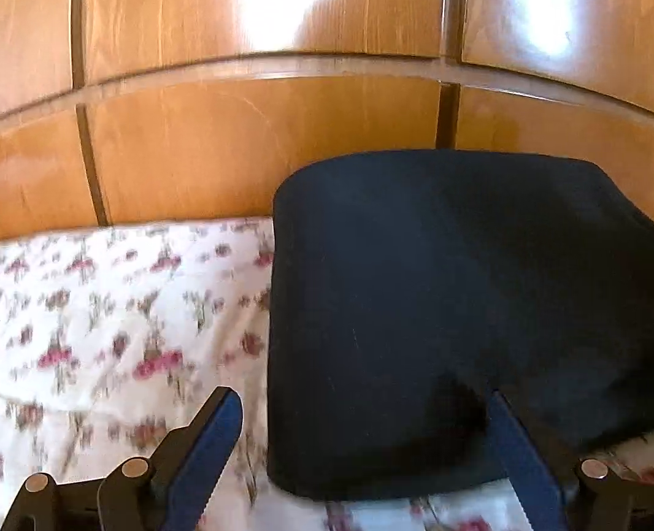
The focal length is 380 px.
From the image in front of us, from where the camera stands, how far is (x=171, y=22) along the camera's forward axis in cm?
23.2

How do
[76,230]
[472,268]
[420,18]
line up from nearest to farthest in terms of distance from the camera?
[472,268], [420,18], [76,230]

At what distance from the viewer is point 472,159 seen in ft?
0.843

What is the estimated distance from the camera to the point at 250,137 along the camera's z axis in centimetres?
30.9

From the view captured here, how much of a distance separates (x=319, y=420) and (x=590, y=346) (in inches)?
4.63

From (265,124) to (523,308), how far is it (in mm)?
251

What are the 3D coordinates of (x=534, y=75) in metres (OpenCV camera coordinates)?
(0.194, -0.186, 0.286)

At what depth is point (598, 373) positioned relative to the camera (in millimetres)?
120

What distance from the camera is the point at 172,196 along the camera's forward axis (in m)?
0.335

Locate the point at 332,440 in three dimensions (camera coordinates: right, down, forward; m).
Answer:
(0.001, 0.060, 0.119)

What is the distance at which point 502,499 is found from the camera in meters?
0.123

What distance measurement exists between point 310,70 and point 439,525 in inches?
12.49

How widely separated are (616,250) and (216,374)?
24.1 centimetres

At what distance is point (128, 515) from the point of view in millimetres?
54

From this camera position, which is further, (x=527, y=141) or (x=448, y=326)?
(x=527, y=141)

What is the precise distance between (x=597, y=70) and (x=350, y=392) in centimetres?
39.9

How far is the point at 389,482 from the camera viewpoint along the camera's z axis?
0.114 meters

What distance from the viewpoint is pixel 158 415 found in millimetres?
171

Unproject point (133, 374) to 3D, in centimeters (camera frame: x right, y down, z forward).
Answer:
(-11.5, 6.2, 19.3)

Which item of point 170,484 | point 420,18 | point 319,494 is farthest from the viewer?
point 420,18

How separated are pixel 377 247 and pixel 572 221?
127 millimetres

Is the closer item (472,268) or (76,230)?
(472,268)

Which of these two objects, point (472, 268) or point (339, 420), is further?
point (472, 268)
